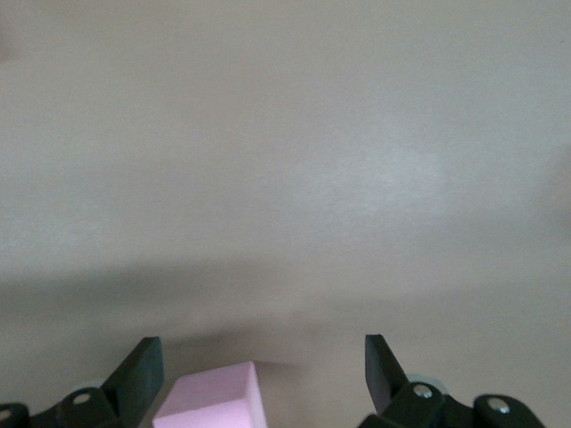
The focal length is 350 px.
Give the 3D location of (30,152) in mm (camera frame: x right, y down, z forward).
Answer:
(-207, -51, 276)

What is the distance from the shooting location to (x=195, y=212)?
11.07 inches

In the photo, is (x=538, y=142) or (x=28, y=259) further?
(x=538, y=142)

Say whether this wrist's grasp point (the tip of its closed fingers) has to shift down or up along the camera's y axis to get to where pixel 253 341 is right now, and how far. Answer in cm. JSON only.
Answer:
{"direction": "down", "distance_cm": 4.3}

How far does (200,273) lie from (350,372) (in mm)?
148

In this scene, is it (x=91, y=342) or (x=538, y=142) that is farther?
(x=538, y=142)

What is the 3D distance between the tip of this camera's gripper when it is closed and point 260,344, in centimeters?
12.6

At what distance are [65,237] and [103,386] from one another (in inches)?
7.95

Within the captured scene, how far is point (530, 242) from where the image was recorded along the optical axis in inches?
11.59

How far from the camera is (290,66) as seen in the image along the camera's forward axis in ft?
0.948

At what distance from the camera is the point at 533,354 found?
0.957 feet

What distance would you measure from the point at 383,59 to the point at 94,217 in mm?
274

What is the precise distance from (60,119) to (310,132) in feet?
0.672

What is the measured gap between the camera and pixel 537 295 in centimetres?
29.3

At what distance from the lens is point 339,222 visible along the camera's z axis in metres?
0.287

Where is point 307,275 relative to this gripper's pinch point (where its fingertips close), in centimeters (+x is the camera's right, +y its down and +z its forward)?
(2.7, -1.1, 12.0)

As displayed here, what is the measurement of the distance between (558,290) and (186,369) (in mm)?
321

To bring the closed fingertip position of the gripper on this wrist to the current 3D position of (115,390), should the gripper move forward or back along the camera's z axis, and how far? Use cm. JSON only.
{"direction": "back", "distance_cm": 5.1}

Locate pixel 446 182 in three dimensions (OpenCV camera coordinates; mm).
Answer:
(135, -28, 292)

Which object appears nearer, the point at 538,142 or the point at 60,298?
the point at 60,298

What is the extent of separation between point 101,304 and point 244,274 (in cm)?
11.7

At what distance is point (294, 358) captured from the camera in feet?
0.924

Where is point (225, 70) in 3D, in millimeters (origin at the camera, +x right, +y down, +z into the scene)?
(-52, -120, 286)

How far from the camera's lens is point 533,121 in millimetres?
298

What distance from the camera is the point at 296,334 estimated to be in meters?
0.282
